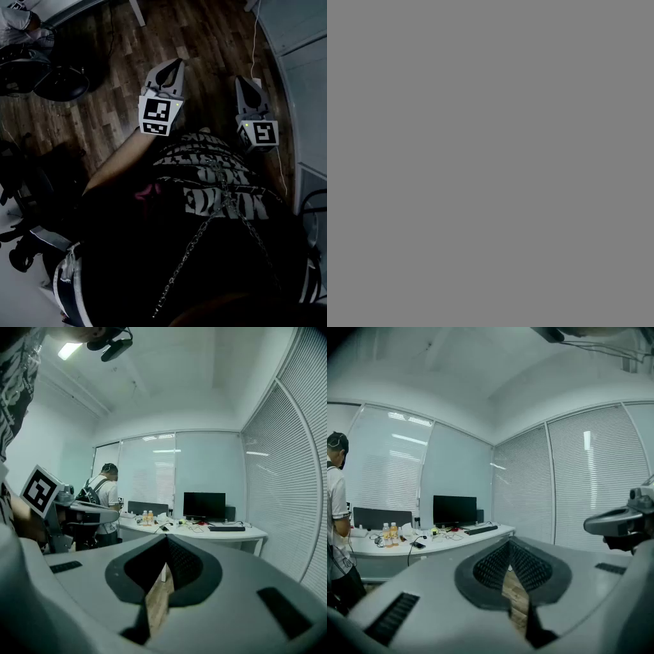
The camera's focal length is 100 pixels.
Relative to the camera, the black monitor at x=454, y=511 sits at a depth of 1.28 metres.
The distance between the lens and the white desk at x=438, y=541 is 0.84 metres.
From the white desk at x=438, y=541 to the black monitor at x=454, y=511 it is 0.49 metres.
The range offset of the spot at pixel x=480, y=432 beyond the spot at pixel x=427, y=473 is 0.40 metres.
The spot at pixel x=448, y=443 lies at a distance from the spot at pixel x=492, y=419 of about 1.09 metres.
The range from the camera to the spot at pixel x=448, y=443 is 1.38 metres.
